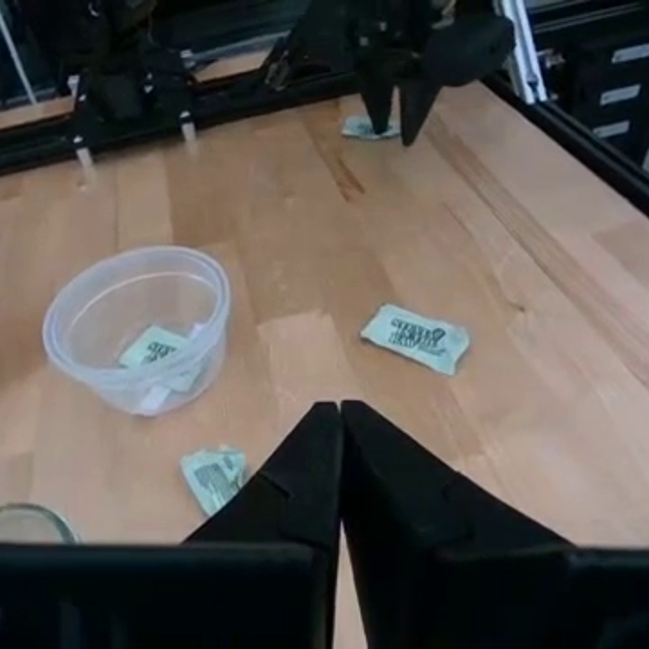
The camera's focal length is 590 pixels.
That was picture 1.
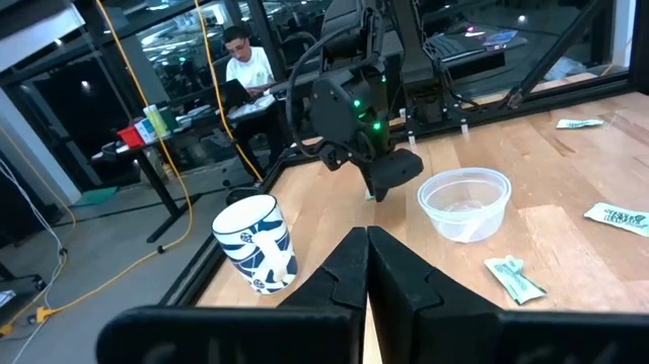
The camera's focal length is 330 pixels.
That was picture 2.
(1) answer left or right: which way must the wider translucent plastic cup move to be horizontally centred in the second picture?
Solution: Left.
